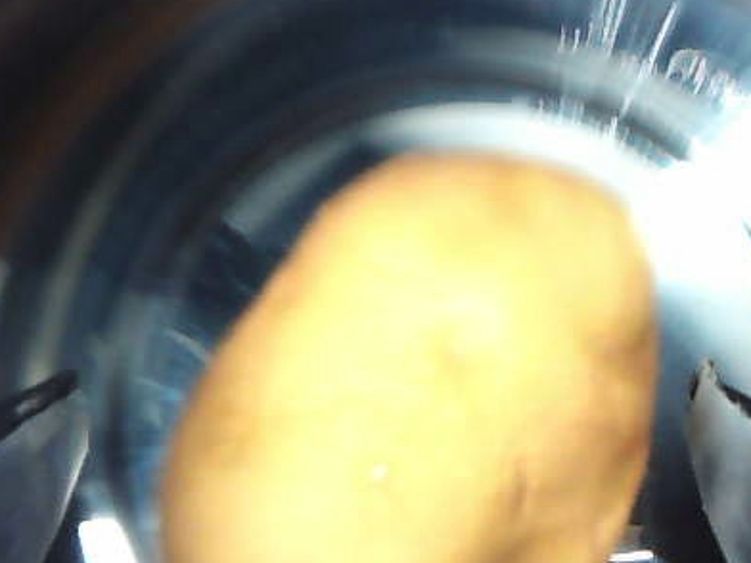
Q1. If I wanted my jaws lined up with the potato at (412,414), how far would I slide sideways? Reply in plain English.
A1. Should be 3 mm to the right.

